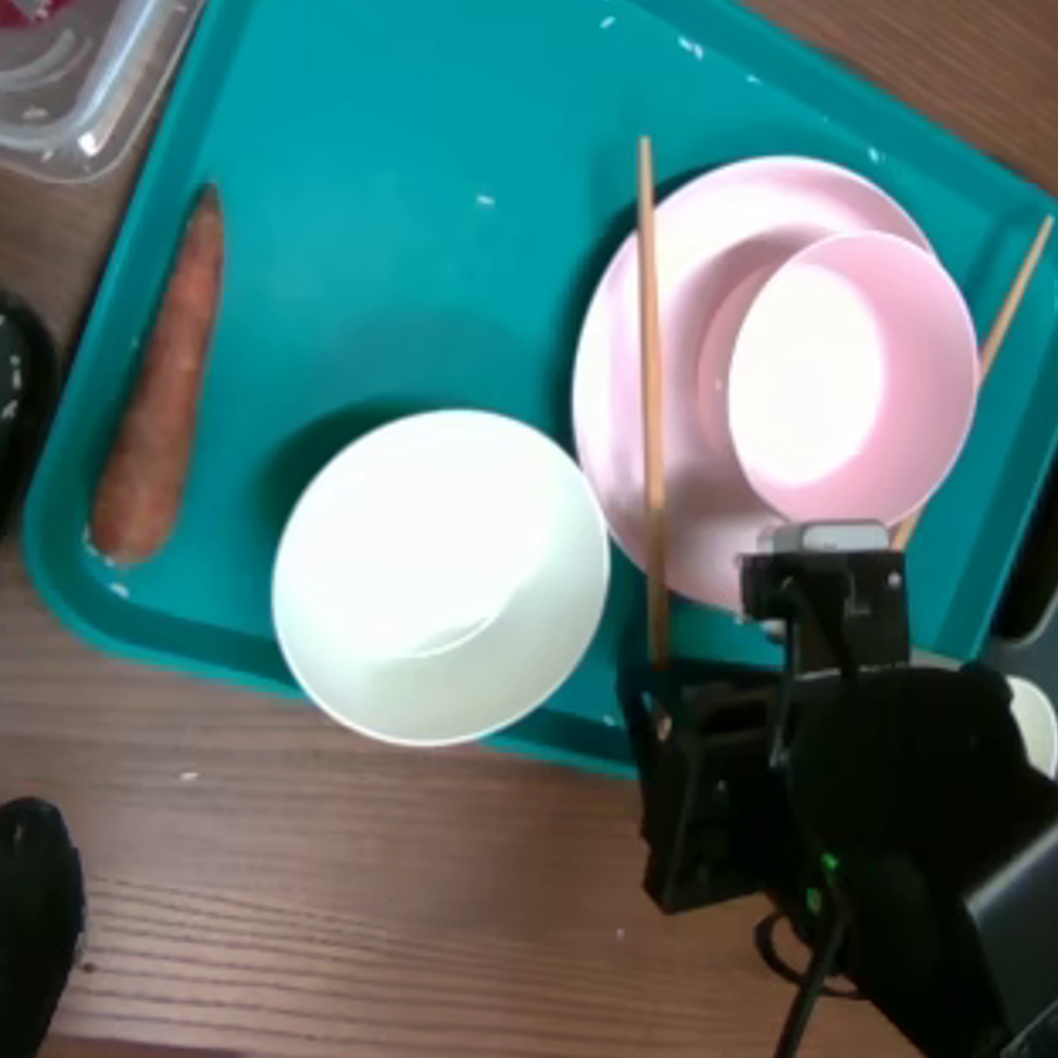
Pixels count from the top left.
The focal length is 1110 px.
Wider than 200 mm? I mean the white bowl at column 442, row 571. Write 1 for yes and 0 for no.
0
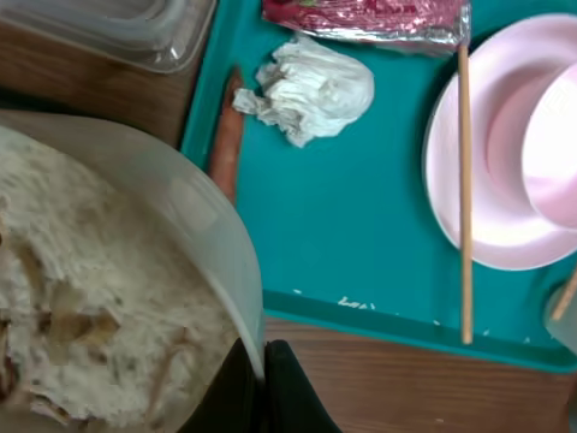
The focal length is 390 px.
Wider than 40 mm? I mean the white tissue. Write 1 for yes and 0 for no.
1
